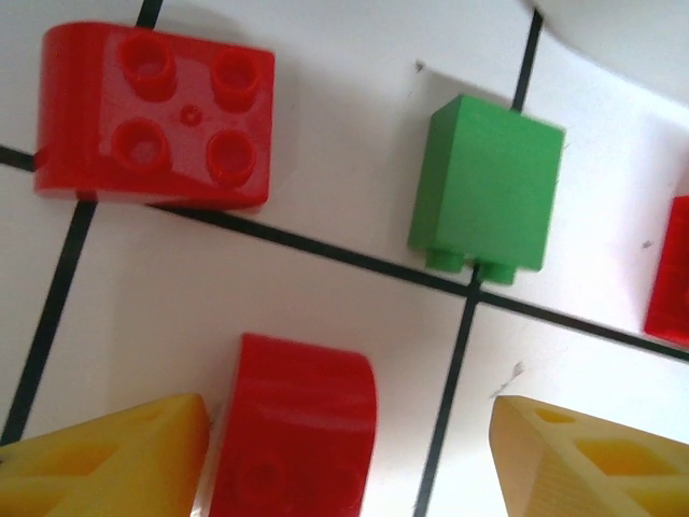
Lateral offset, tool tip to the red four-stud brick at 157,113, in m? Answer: Left by 0.037 metres.
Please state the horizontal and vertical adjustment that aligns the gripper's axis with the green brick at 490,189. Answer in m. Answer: Right by 0.035 metres; up by 0.042 metres.
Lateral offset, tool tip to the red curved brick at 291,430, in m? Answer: Left by 0.010 metres.
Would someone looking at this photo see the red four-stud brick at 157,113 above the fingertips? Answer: Yes.
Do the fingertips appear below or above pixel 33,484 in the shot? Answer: Above.
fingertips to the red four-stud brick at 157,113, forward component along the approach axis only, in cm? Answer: 1.6 centimetres.
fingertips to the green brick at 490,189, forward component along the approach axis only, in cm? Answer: 3.3 centimetres.
